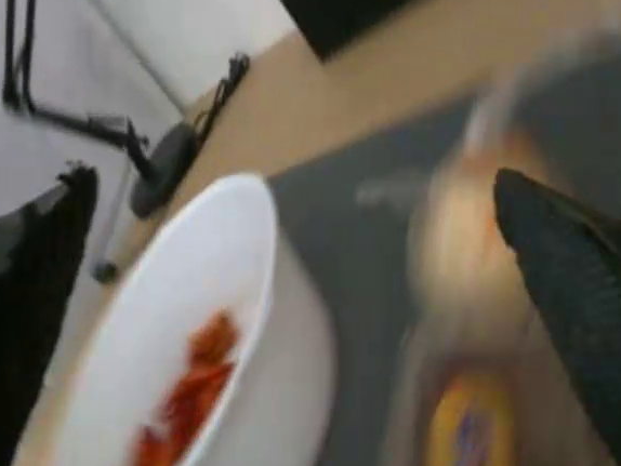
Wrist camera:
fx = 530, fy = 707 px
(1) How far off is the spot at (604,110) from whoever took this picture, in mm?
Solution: 336 mm
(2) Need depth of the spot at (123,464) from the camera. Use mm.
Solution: 427 mm
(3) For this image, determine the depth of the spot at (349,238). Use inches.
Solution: 17.4 in
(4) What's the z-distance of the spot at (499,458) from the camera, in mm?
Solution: 265 mm
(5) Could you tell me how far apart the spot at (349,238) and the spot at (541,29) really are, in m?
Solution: 0.189 m
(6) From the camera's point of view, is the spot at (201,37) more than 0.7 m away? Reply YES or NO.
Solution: YES
